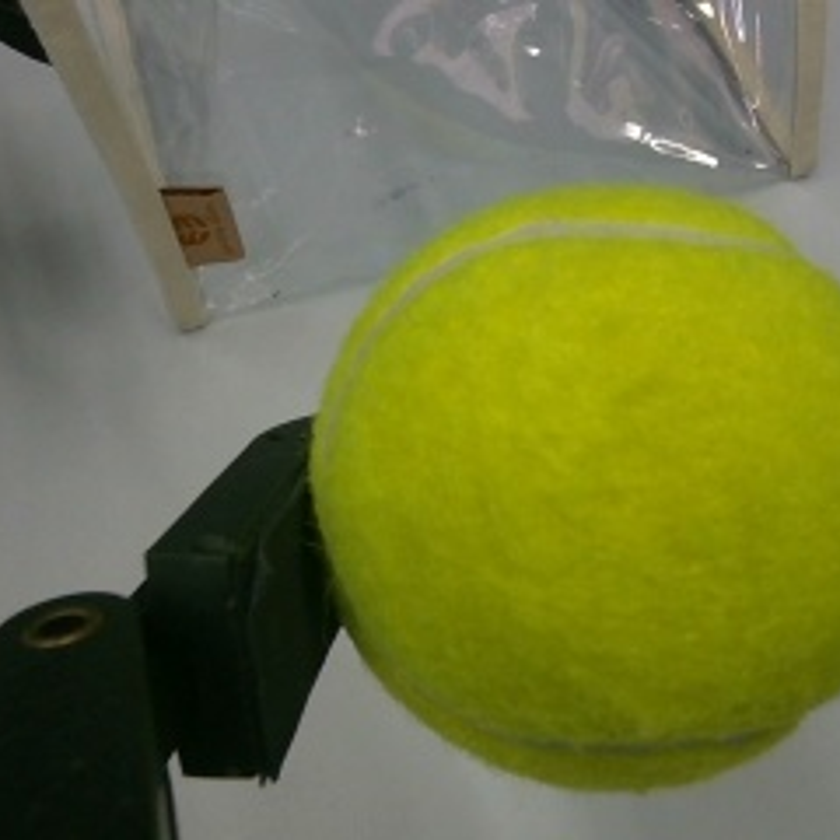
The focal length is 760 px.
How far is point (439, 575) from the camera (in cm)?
6.5
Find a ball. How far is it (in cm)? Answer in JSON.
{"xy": [614, 477], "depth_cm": 6.2}
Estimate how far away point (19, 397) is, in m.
0.249
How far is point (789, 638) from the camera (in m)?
0.064
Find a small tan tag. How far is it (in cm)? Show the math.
Position in the image: (201, 229)
Endpoints: (178, 232), (231, 215)
Size in pixels = √((231 − 178)² + (232 − 215)²) = 56 px
True size ≈ 1.7 cm
Distance from the camera = focal length × true size / size in pixels = 760 × 1.7 / 56 = 23.1 cm
